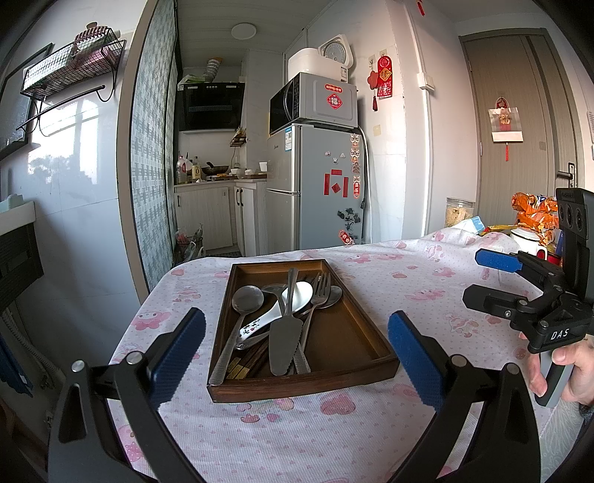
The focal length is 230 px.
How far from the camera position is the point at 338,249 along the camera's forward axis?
1.893 ft

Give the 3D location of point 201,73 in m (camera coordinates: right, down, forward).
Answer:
(-1.086, -2.003, 1.925)

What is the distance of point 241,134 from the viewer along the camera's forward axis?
6.812 ft

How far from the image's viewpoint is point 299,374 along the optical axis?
17.3 centimetres

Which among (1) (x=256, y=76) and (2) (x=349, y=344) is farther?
(1) (x=256, y=76)

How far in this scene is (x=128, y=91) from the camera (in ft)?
1.530

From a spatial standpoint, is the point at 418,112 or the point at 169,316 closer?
the point at 169,316

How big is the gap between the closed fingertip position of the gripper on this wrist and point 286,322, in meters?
0.129

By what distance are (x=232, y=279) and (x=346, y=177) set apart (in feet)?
2.820

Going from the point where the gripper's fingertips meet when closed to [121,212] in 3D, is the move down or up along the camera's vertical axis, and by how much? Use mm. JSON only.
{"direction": "up", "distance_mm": 134}

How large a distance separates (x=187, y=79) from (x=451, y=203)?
2405 millimetres

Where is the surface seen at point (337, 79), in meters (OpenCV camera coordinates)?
(0.220, -0.856, 0.929)

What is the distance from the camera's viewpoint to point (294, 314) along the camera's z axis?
27.6 centimetres

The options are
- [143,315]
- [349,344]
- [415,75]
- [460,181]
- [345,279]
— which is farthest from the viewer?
[460,181]

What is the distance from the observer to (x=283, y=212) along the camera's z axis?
1.073 metres

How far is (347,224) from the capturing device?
3.659 ft

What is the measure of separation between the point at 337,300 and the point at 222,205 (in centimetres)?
200.6

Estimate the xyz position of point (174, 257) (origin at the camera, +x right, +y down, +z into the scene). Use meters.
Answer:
(-0.989, 0.092, 1.695)

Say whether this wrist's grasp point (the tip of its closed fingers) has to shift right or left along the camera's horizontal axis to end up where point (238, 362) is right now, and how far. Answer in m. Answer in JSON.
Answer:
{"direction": "left", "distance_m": 0.055}

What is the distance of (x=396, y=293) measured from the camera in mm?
354

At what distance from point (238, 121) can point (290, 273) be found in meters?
2.523

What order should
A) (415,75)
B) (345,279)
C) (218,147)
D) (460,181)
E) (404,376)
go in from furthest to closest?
(218,147), (460,181), (415,75), (345,279), (404,376)

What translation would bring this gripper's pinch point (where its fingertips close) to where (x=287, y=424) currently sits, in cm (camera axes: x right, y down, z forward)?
(-0.5, 11.3, 1.6)

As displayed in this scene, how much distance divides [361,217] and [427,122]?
24.44 inches

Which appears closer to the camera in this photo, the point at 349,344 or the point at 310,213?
the point at 349,344

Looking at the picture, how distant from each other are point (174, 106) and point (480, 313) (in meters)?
2.864

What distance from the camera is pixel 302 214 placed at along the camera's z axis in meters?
1.010
